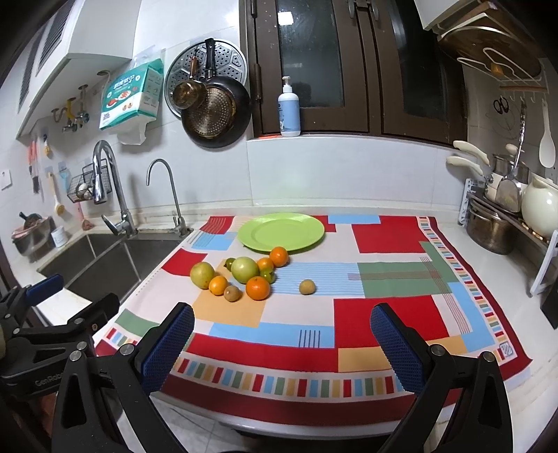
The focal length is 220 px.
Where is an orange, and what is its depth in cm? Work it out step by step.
Pixel: (258, 288)
Opposite edges: (249, 279), (266, 297)
Size in the image = sqrt((266 - 249)^2 + (297 - 279)^2) = 25 px
True size: about 4.1 cm
Distance = focal length * true size / size in the image = 220 * 4.1 / 25 = 36.1 cm
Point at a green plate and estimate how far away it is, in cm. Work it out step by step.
Pixel: (293, 231)
Opposite edges: (238, 232), (324, 232)
Size in the image = 324 - 238 = 86 px
True size: about 22.2 cm
Distance = focal length * true size / size in the image = 220 * 22.2 / 86 = 56.8 cm
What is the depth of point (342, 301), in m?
0.339
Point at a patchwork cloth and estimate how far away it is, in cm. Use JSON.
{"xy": [289, 357], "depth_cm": 25.2}
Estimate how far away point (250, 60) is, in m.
0.499
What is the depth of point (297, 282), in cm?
39.3
